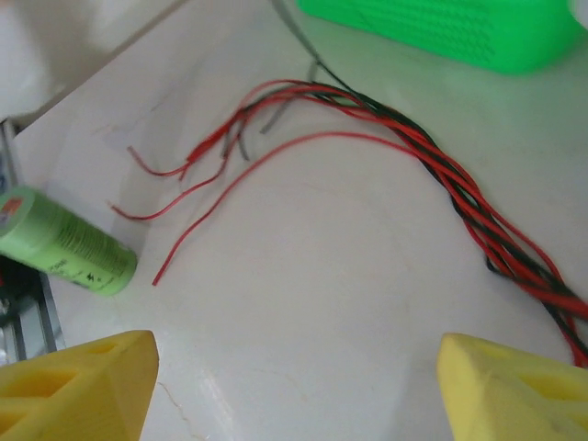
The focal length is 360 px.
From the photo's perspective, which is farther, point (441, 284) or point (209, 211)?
point (209, 211)

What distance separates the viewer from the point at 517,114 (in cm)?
27.0

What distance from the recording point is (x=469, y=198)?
0.801ft

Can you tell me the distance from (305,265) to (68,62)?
595mm

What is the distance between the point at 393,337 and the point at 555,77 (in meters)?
0.235

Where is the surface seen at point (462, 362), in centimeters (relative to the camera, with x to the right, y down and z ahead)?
(3.9, 3.2, 8.1)

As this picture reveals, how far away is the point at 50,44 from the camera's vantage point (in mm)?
577

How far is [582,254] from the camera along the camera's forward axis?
0.209m

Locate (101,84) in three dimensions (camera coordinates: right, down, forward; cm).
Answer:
(-29.3, -21.0, 55.0)

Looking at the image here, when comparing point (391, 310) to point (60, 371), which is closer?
point (60, 371)

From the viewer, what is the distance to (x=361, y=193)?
285 millimetres

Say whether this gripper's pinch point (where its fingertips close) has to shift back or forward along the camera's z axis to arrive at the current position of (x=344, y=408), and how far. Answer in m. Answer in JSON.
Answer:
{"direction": "forward", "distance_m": 0.119}

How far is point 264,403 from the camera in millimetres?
230

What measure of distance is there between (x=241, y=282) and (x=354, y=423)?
127 mm

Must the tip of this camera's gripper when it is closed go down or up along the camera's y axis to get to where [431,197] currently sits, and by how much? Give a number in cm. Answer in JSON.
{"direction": "up", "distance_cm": 5.1}

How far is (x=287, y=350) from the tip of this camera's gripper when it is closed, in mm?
158

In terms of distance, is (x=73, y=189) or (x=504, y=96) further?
(x=73, y=189)

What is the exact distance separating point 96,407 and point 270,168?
0.911ft

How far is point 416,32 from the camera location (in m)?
0.314

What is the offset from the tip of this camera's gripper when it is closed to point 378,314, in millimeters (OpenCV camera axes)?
(55, 27, 139)

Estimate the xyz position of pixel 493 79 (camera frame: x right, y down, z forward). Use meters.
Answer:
(0.166, -0.116, 0.294)

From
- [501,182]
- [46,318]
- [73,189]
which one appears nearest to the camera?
[501,182]

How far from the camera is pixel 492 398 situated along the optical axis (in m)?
0.070

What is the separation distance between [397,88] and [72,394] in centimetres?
33.2

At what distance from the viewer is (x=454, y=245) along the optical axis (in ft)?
0.782

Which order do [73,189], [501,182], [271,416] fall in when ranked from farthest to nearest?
[73,189] > [501,182] > [271,416]

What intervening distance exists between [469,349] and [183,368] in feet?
0.761
